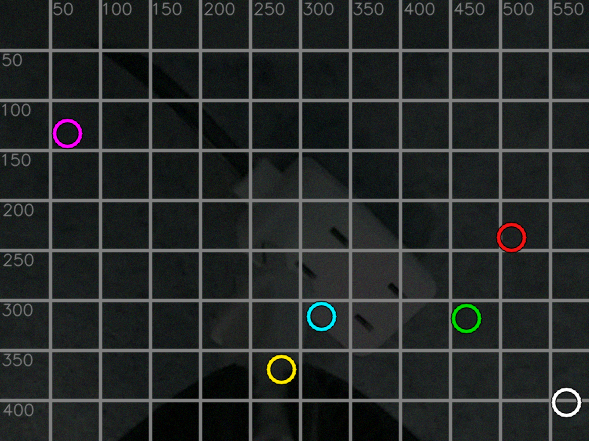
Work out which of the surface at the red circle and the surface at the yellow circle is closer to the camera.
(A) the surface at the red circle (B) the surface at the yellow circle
B
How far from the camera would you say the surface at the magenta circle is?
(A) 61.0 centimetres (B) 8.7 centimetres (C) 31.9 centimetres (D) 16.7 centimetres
D
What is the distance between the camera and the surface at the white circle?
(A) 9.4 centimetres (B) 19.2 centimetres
B
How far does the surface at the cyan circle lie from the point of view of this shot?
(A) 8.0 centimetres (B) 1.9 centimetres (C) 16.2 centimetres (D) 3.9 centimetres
C
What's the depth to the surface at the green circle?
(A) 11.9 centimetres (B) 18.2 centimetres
B
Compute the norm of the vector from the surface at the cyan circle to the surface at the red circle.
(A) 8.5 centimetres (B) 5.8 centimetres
B
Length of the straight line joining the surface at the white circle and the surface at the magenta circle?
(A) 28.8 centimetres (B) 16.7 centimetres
B
